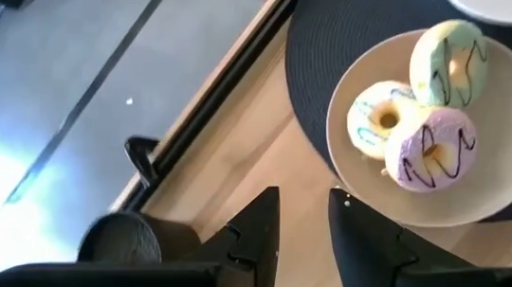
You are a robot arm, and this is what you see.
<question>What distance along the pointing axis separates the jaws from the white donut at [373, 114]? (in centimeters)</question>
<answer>21.2 centimeters</answer>
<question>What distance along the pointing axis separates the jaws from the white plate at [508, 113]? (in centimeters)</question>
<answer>19.3 centimeters</answer>
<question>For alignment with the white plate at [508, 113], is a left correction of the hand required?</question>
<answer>no</answer>
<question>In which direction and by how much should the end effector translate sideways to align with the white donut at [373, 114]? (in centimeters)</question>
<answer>8.2 centimeters to the right</answer>
